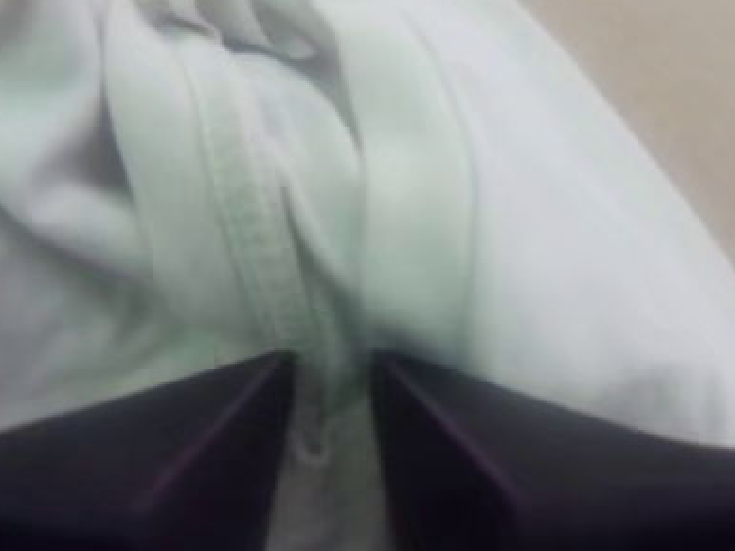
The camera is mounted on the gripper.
At what distance from the camera does pixel [385, 303] appear, in inches?
4.0
How far is pixel [679, 21] from me, looking through this camera, in inches?
6.5
Which is nearer in depth, pixel [17, 53] or pixel [584, 8]?
pixel [17, 53]
What is the distance between the camera and pixel [46, 368], in inches?
4.1
Tell me how far into the scene pixel [95, 112] sits, measured from the camera. (in inches)
3.8
Tell me the distance from the viewpoint to pixel [84, 171]. (in inches)
3.9
